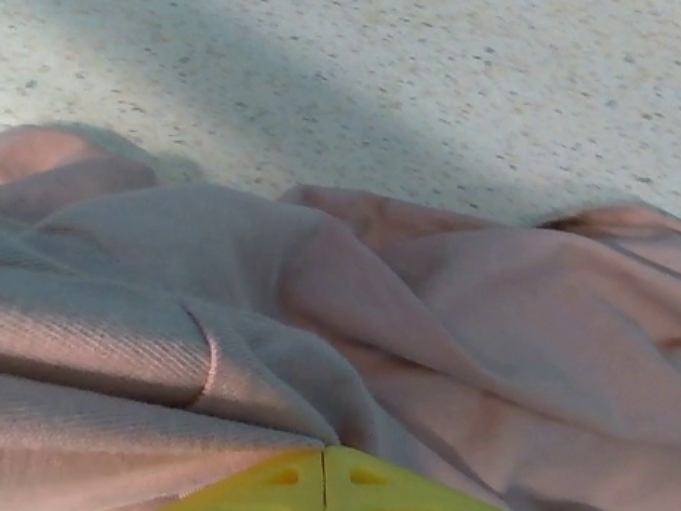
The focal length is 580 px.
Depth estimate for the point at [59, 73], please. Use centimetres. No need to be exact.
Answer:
31 cm
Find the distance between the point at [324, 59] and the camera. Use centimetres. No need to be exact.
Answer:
32 cm
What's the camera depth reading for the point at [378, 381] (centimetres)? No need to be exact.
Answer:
23 cm
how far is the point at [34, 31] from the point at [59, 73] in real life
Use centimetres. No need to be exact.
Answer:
3 cm
